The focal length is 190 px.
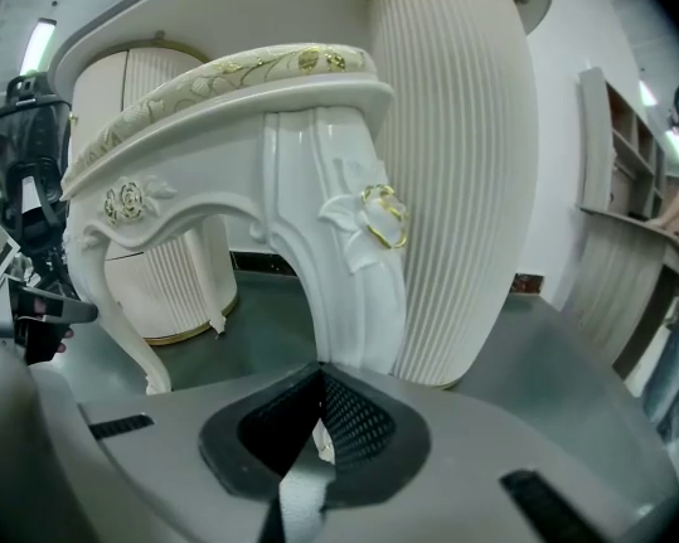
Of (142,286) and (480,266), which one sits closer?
(480,266)

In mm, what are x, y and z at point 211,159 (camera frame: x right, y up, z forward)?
(-63, 57, 75)

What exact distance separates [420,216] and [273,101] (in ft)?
0.653

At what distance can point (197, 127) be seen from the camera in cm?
6.4

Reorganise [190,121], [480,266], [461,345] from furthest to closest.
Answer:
[461,345], [480,266], [190,121]

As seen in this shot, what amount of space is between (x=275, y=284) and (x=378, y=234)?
25.22 inches

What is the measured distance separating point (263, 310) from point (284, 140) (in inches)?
20.96

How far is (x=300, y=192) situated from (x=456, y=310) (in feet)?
0.858

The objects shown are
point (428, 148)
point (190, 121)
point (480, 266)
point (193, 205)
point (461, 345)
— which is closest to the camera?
point (190, 121)

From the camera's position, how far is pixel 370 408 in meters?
0.068

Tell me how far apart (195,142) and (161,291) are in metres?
0.426

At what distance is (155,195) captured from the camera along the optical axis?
0.270 feet

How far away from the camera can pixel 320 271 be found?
80mm

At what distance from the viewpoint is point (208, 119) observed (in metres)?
0.061

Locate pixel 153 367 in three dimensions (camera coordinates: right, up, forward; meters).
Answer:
(-0.306, -0.161, 0.209)

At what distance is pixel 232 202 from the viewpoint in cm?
8.2

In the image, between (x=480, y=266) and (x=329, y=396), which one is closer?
(x=329, y=396)

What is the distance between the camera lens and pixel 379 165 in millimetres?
78

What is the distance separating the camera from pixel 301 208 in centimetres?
7.5

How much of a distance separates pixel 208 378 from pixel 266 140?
0.448m

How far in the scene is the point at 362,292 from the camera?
78 millimetres

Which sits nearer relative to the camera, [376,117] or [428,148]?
[376,117]

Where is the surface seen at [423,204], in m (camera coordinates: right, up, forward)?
(0.099, 0.077, 0.209)
